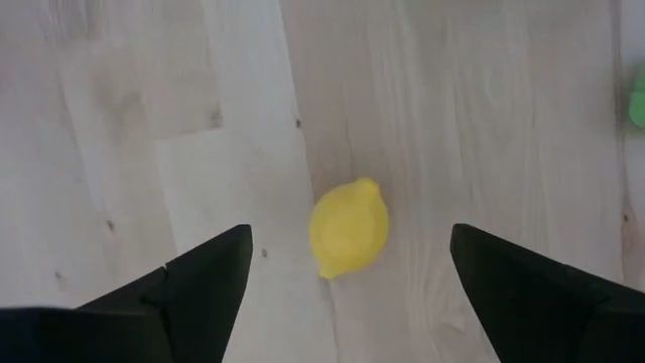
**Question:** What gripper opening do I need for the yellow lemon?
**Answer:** roughly 4.3 centimetres

